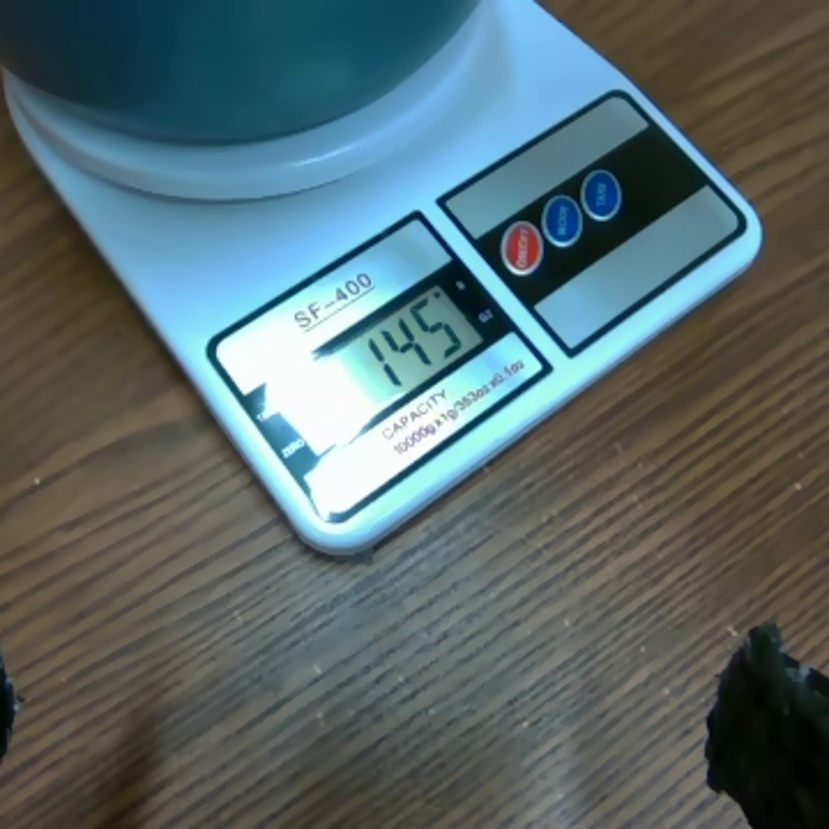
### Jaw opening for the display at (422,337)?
Close to 1.9 cm.

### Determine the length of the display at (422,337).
It measures roughly 3.2 cm.

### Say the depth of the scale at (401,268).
Roughly 19.1 cm.

